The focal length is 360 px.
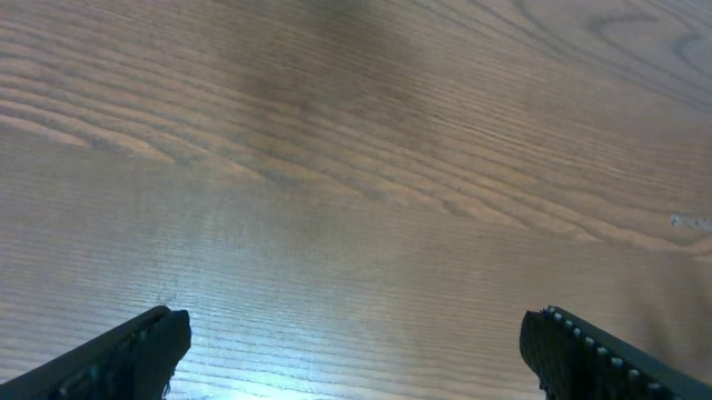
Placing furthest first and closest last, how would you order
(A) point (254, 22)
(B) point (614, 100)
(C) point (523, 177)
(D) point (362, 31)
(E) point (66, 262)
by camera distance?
(B) point (614, 100) → (C) point (523, 177) → (D) point (362, 31) → (A) point (254, 22) → (E) point (66, 262)

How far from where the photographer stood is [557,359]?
8.3 cm

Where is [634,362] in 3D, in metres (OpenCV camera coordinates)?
(0.052, 0.031, 0.067)

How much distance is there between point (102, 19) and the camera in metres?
0.282

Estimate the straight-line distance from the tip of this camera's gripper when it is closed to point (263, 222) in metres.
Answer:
0.228

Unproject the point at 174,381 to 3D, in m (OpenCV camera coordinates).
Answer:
(-0.147, 0.145, 0.286)

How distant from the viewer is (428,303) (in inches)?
13.65

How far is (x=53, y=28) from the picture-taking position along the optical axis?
27.3cm

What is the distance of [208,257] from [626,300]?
45.4 centimetres

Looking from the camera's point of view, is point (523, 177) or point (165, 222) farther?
point (523, 177)

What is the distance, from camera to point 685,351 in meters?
0.435

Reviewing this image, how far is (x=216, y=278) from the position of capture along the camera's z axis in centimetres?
29.7

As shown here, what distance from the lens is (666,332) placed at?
427 millimetres

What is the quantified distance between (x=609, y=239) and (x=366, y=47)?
34.4cm

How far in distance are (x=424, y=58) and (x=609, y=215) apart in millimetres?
278

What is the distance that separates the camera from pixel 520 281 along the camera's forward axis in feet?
1.230

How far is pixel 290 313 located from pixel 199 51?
23.5 cm

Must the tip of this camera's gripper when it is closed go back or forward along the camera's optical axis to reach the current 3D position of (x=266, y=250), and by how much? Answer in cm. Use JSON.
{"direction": "forward", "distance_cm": 21.3}

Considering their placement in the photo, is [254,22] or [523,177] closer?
[254,22]

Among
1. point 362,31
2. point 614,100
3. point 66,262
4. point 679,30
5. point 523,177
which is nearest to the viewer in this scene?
point 66,262

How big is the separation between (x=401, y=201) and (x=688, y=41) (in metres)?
0.446

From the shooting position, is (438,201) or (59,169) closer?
(59,169)

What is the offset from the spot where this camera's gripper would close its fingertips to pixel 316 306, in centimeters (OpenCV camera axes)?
(-3.6, 5.9, 22.3)

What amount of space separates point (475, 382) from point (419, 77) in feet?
1.009

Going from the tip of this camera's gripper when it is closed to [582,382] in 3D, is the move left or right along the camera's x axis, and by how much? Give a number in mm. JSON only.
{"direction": "right", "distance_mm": 48}

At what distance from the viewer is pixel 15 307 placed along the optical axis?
0.260 meters

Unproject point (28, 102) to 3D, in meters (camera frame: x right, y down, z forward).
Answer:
(-0.246, -0.073, 0.267)
